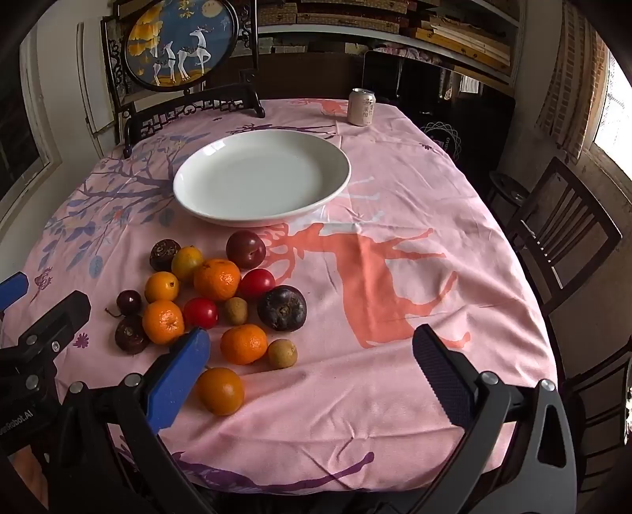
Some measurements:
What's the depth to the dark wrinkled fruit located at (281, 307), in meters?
0.196 meters
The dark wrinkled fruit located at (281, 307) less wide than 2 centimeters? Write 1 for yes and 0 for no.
0
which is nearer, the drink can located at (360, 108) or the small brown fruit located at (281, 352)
The small brown fruit
